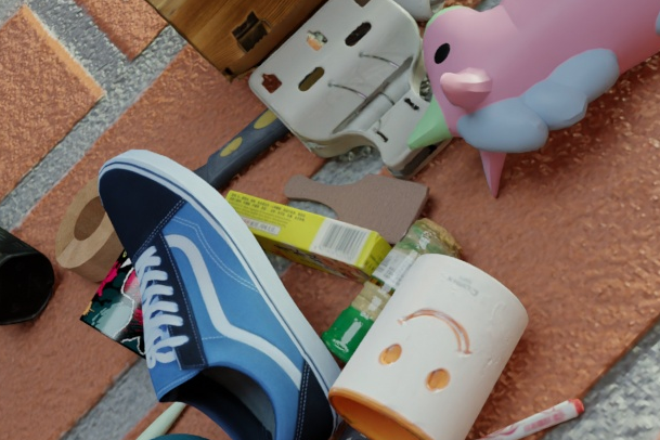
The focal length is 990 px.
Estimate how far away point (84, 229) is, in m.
0.83
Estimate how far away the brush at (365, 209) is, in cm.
74.4
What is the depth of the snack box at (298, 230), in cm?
73.1
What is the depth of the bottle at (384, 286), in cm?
66.7
